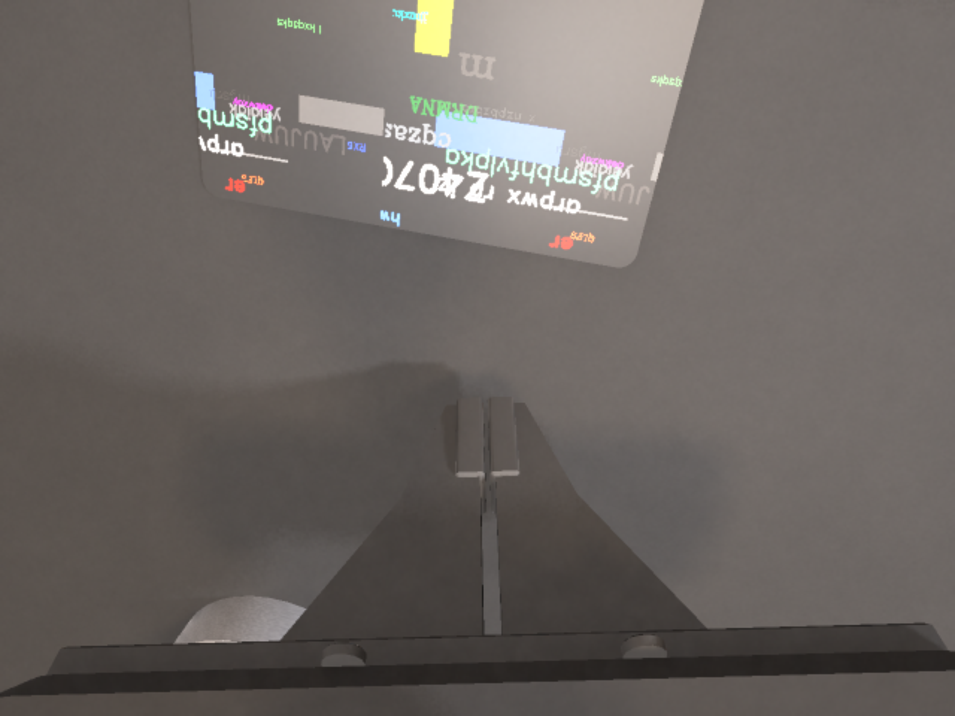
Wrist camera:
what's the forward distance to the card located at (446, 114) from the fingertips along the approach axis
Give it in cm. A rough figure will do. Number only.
3
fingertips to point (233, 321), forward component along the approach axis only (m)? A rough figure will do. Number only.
0.03
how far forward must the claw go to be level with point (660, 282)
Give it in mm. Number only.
15
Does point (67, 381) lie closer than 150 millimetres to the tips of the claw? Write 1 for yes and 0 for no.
1
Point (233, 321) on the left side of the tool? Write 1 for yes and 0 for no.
1
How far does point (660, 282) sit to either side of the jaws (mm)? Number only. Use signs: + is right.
33
